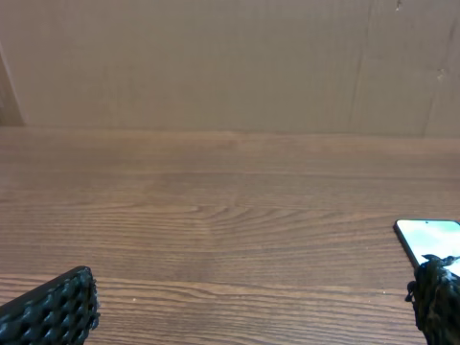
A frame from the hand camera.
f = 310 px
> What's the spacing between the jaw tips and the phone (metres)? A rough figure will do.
0.33 meters
